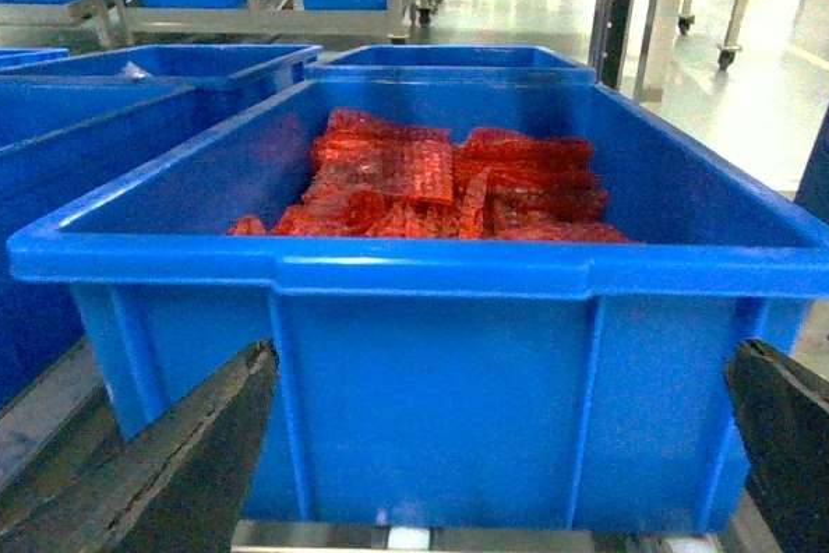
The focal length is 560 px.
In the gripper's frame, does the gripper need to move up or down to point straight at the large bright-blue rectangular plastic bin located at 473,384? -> Down.
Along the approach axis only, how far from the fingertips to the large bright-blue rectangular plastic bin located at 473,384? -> ~10 cm.
